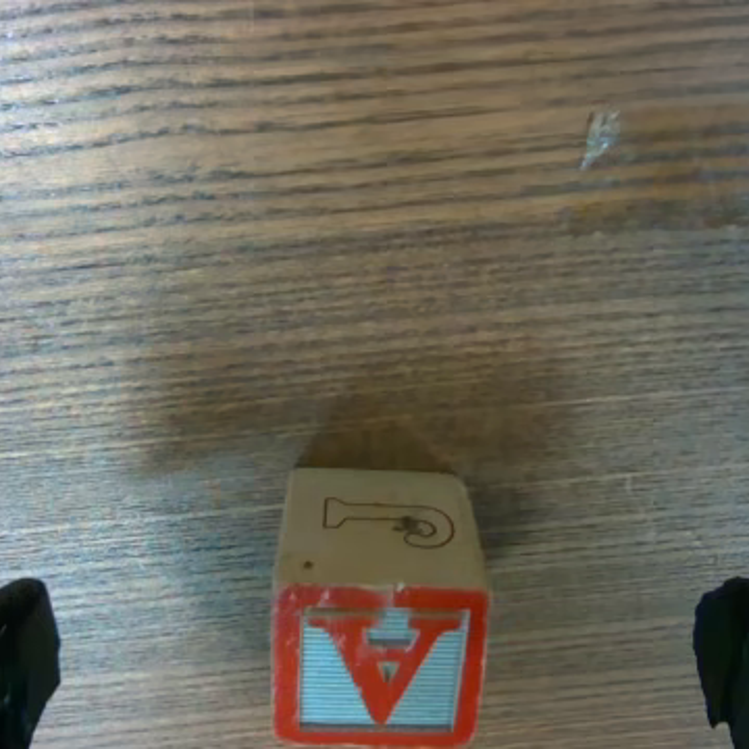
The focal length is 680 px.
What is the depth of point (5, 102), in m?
0.09
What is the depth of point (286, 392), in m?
0.11
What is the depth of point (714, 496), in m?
0.12
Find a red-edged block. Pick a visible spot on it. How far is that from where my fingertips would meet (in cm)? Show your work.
Where the fingertips would meet: pixel (383, 615), depth ≈ 9.5 cm
Red-edged block: pixel (338, 610), depth ≈ 8.9 cm
Ahead = object depth - fingertip depth = 8.9 - 9.5 = -0.6 cm
Right of the fingertips ≈ -0.6 cm
Down from the fingertips ≈ -0.3 cm
Distance = √(ahead² + right² + down²) = √((-0.6)² + (-0.6)² + (-0.3)²) = 0.9 cm
